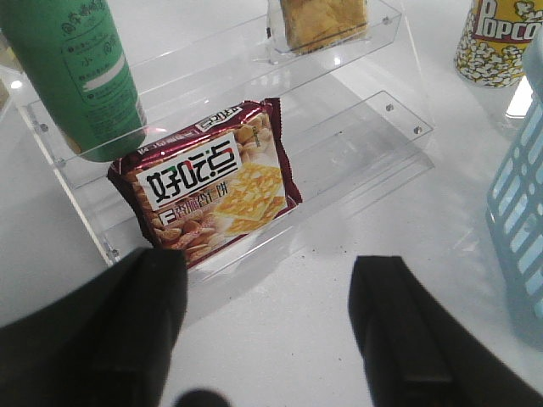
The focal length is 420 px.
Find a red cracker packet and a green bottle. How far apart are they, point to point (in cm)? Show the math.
Red cracker packet: at (208, 182), depth: about 33.0 cm
Green bottle: at (76, 71), depth: about 26.7 cm
Gap across the image: about 10.2 cm
Depth gap = 33.0 - 26.7 = 6.3 cm
Distance = sqrt(gap across the image^2 + depth gap^2) = sqrt(10.2^2 + 6.3^2) = 12.0 cm
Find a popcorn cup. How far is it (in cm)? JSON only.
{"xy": [493, 42], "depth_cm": 48.6}
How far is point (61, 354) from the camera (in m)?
0.069
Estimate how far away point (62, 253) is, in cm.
39.9
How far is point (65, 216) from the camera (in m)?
0.424
